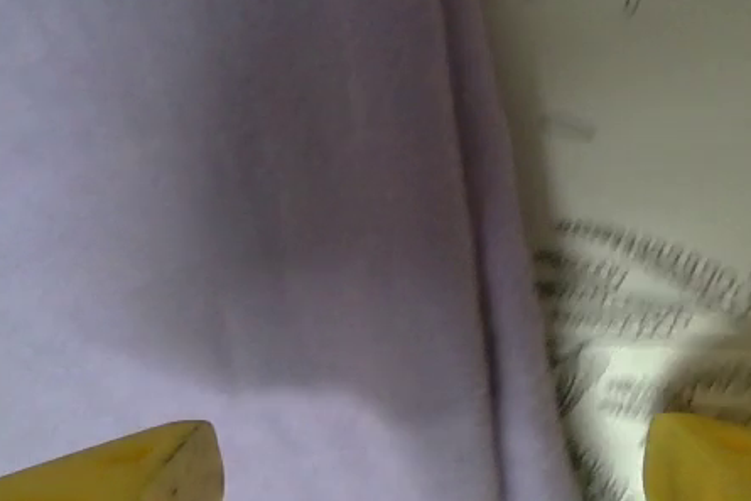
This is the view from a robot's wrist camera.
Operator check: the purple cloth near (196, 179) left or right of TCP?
Left

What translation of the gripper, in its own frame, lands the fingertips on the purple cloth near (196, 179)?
1.4 inches to the left / 1.2 inches up / 1.0 inches forward

